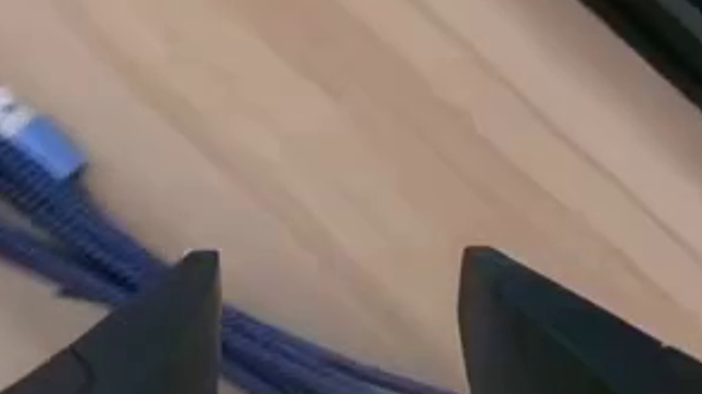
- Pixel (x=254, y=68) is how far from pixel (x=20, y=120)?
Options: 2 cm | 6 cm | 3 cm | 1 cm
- 6 cm
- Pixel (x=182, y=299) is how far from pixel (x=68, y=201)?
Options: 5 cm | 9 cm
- 9 cm
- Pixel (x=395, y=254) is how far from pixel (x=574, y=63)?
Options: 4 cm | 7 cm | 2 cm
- 7 cm
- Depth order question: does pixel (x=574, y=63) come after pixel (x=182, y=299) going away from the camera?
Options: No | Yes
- Yes
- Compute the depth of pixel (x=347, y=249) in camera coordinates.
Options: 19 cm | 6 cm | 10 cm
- 19 cm
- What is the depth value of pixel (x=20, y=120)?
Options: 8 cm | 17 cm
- 17 cm
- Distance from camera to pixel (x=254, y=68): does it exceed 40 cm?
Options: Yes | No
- No
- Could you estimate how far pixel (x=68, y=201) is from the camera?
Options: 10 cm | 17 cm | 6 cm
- 17 cm
